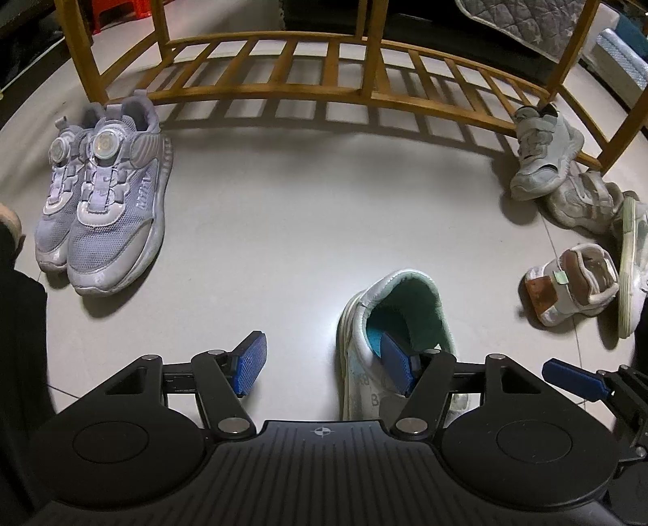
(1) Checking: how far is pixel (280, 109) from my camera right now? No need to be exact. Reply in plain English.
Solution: Roughly 361mm from the viewpoint.
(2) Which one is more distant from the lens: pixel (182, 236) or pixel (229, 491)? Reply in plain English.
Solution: Pixel (182, 236) lies farther out.
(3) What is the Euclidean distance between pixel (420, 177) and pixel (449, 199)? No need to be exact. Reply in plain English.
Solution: Around 41mm, point to point.
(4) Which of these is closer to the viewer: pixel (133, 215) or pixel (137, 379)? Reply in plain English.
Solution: Pretty sure it's pixel (137, 379).
